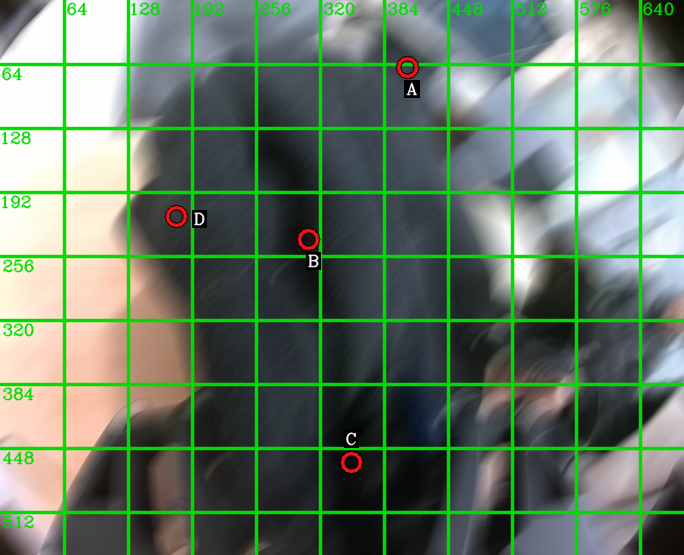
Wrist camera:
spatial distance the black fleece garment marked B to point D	0.037m
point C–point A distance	1.508m
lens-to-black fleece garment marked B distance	0.073m
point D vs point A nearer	point D
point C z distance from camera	0.083m
